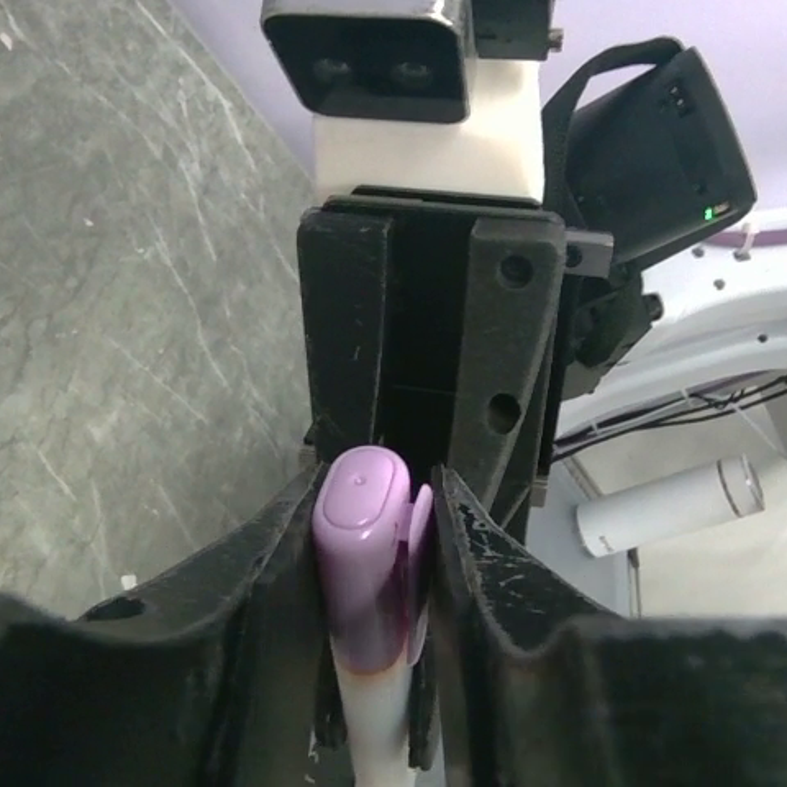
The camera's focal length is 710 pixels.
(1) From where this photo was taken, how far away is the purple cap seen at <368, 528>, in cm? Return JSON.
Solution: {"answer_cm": 11}
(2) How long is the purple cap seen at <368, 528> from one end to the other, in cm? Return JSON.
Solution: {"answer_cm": 4}
